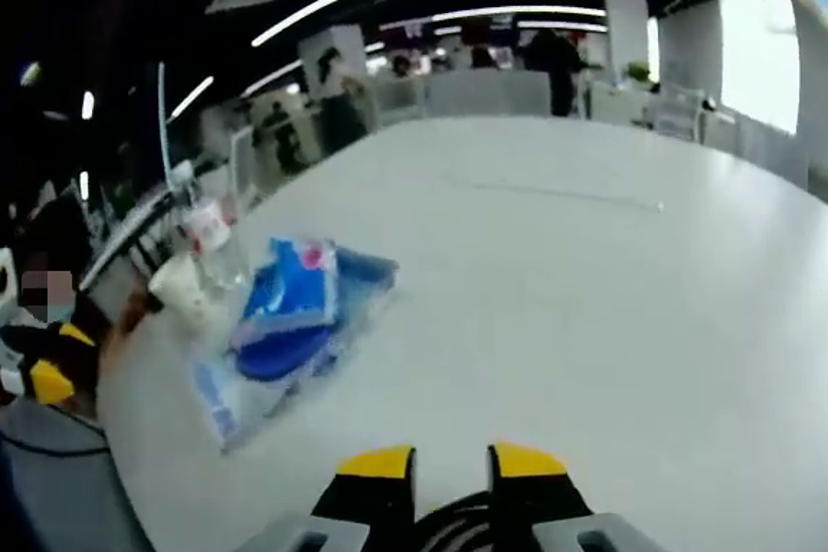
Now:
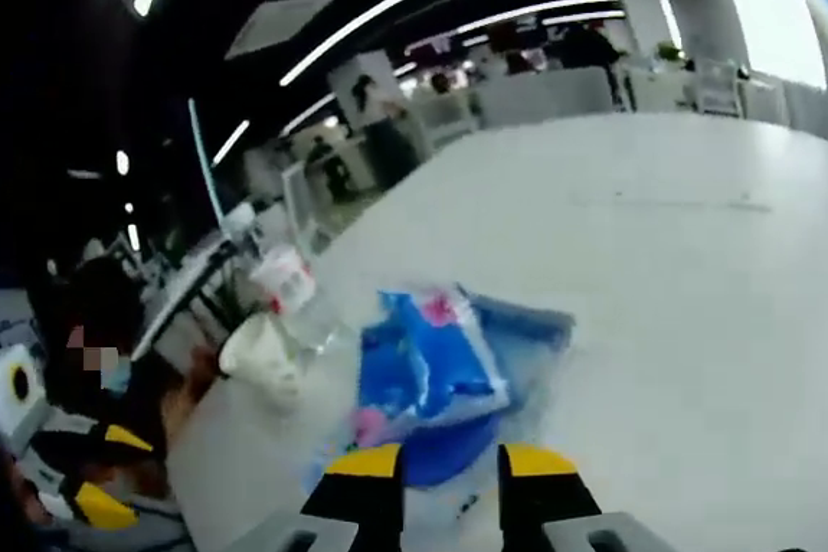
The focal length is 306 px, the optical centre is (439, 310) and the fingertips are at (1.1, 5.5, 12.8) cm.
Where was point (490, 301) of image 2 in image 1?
[348, 251]
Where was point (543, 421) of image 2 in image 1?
[358, 341]
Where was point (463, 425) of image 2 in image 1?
[296, 333]
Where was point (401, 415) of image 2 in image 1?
[256, 319]
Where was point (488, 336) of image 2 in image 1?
[341, 278]
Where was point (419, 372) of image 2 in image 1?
[276, 292]
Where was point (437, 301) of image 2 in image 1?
[313, 250]
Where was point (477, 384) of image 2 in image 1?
[316, 308]
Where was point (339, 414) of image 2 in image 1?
[228, 333]
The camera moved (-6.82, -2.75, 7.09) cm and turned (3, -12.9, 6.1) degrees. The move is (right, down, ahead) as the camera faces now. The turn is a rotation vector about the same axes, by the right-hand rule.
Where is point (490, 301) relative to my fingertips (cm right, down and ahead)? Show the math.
Same point in image 1: (348, 251)
Lens distortion: too large to triangulate
Estimated depth ~ 23.2 cm
Right of the camera = (x - centre x) * depth / focal length = (490 - 439) * 23.2 / 306 = 3.9 cm
Down from the camera = (y - centre y) * depth / focal length = (301 - 310) * 23.2 / 306 = -0.7 cm
Offset = (right, down, depth) - fingertips = (3.9, -0.7, 23.2) - (1.1, 5.5, 12.8) = (2.8, -6.2, 10.4) cm
Is that point where the fingertips would close? no
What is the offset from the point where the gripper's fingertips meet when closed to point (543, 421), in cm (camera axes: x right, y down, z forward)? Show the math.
Same point in image 1: (358, 341)
Lens distortion: too large to triangulate
Estimated depth ~ 17.2 cm
Right of the camera ~ 6.4 cm
Down from the camera ~ 6.9 cm
Offset = (right, down, depth) - fingertips = (6.4, 6.9, 17.2) - (1.1, 5.5, 12.8) = (5.3, 1.4, 4.4) cm
Is that point where the fingertips would close? no
